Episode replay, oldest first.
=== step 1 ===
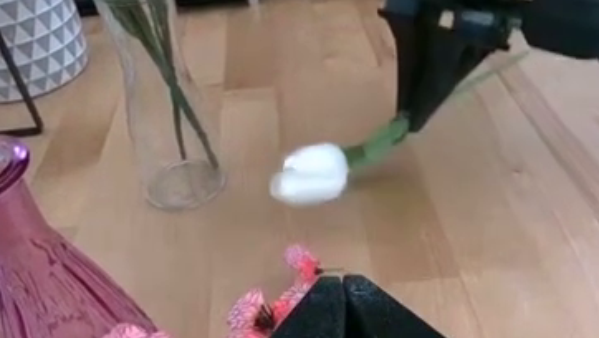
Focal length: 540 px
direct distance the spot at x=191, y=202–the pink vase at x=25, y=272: 18.0 centimetres
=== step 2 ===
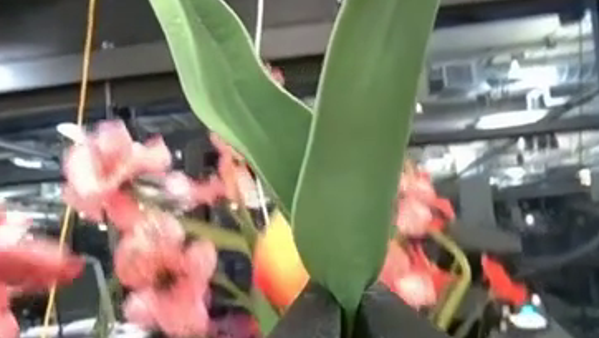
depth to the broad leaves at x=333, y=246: 10.4 centimetres
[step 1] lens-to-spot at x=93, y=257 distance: 33.5 centimetres
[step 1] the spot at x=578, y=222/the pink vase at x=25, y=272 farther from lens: The spot at x=578, y=222
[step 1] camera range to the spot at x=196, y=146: 35.5 centimetres
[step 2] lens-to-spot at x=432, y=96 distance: 356.3 centimetres
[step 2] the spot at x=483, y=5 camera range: 346.7 centimetres
